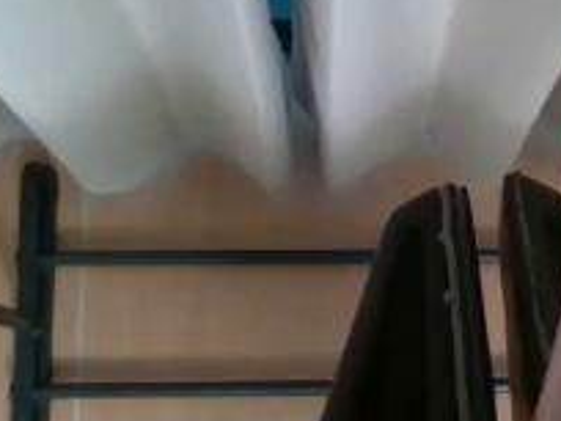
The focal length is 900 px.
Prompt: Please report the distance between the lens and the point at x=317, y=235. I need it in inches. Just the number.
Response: 46.4

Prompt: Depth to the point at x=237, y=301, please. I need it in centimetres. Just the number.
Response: 116.4

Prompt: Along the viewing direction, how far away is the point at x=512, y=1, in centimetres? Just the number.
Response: 70.1

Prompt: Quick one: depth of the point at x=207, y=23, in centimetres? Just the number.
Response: 72.7

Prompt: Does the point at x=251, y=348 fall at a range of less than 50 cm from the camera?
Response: No

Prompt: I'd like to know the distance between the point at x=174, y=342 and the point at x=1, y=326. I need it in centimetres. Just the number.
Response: 20.7

